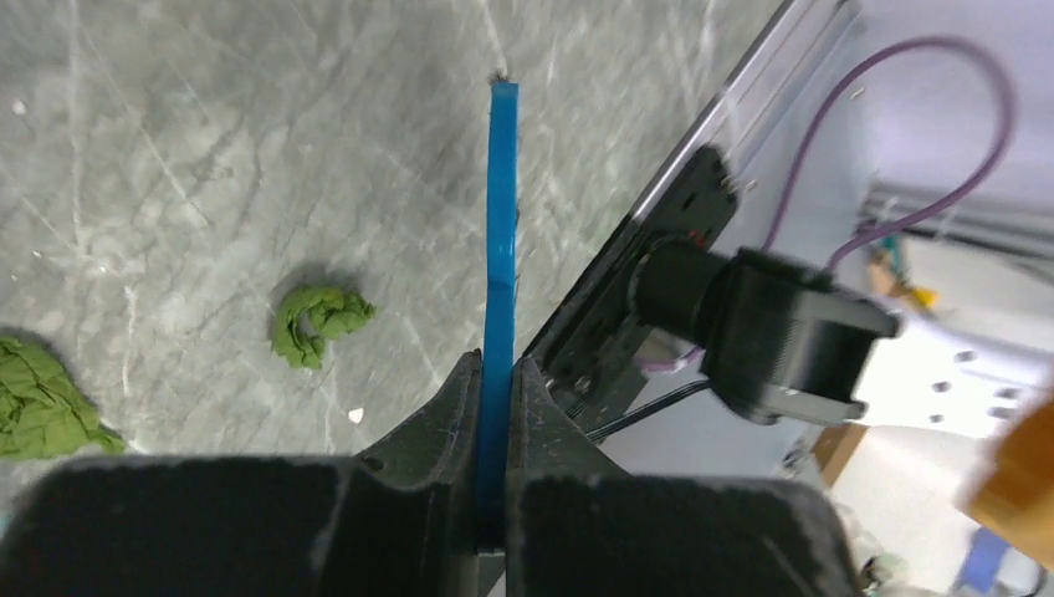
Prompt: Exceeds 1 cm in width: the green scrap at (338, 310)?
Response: Yes.

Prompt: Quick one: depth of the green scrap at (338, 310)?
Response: 23.9 cm.

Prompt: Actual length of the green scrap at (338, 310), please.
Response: 3.8 cm.

